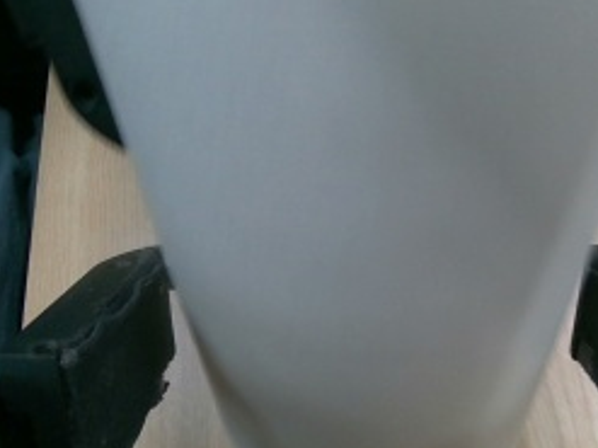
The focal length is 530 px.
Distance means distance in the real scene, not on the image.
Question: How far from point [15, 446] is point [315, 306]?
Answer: Looks like 4.1 centimeters.

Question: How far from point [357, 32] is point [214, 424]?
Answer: Looks like 14.3 centimeters.

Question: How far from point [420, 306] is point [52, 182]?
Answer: Looks like 20.1 centimeters.

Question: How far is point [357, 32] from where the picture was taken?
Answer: Its depth is about 5.2 centimeters.

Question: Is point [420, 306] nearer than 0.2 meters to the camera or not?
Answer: Yes

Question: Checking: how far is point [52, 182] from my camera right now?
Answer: 22.9 centimeters, roughly.

